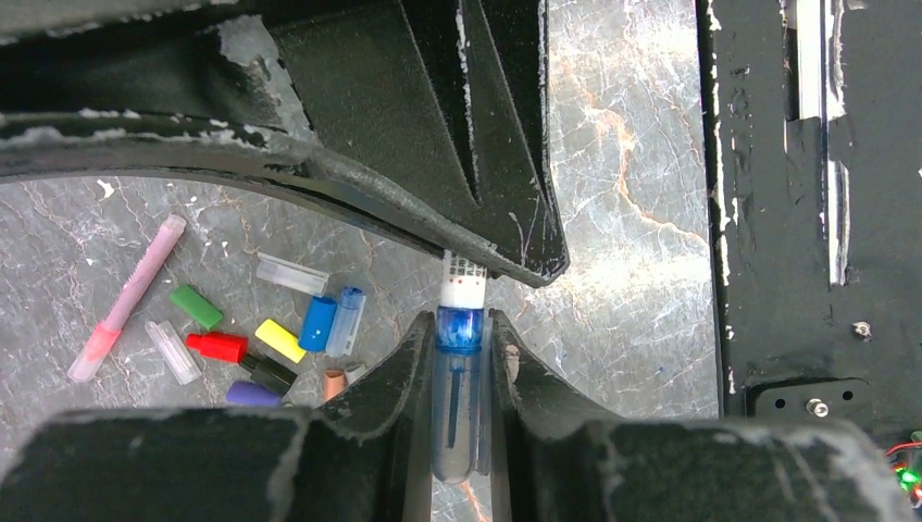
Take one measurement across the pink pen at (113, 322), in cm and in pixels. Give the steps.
Actual size: about 12.1 cm
Edge pixels: (76, 381), (180, 217)
Size in the image = sqrt((180 - 76)^2 + (381 - 217)^2) = 194 px
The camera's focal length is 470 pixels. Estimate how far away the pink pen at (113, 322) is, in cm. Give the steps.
Depth = focal length * actual size / size in the image = 470 * 12.1 / 194 = 29.3 cm
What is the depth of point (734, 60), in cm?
26.0
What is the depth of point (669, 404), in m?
0.290
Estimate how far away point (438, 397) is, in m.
0.115
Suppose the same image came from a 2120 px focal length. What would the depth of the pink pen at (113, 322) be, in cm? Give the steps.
Depth = focal length * actual size / size in the image = 2120 * 12.1 / 194 = 132.2 cm
